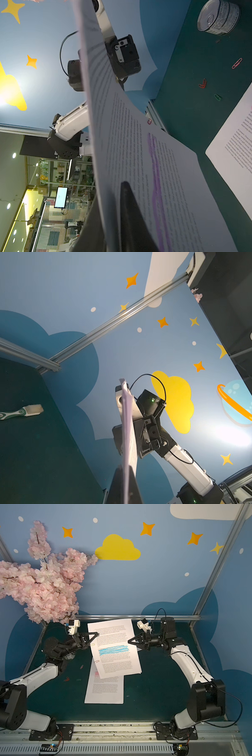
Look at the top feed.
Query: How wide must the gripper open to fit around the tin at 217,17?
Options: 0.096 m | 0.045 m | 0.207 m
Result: 0.096 m
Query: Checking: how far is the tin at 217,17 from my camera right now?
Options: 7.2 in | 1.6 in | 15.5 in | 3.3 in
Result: 15.5 in
